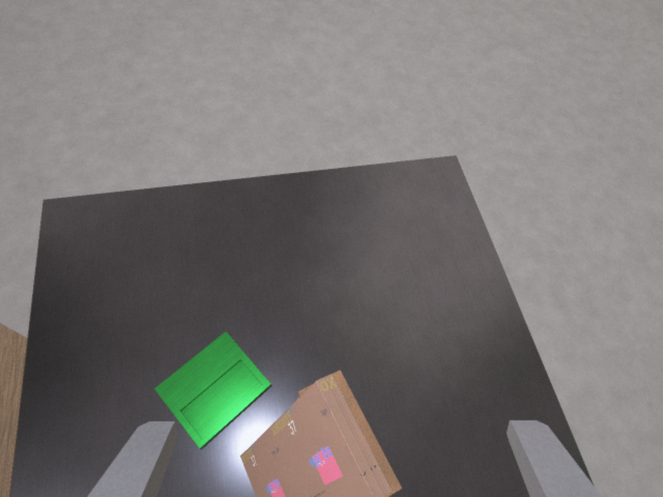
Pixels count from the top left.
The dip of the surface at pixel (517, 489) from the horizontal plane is 0 deg.
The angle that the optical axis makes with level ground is 61 deg.
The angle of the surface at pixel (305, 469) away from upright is 20 deg.
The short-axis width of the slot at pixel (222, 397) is 4 cm.
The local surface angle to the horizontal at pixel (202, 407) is 0 deg.
